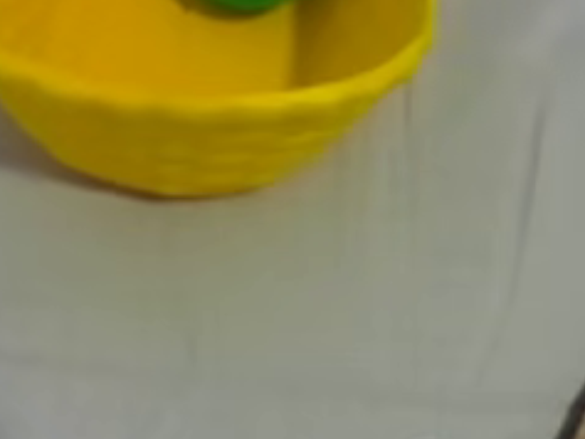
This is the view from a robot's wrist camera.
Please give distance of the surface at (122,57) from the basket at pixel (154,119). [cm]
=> approx. 13.1cm
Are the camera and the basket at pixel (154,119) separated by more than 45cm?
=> nope
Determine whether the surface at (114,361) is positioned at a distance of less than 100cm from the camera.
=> yep
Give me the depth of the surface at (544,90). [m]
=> approx. 0.509m
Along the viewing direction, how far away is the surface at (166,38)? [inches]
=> approx. 18.6in
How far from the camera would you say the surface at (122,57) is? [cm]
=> approx. 46.5cm
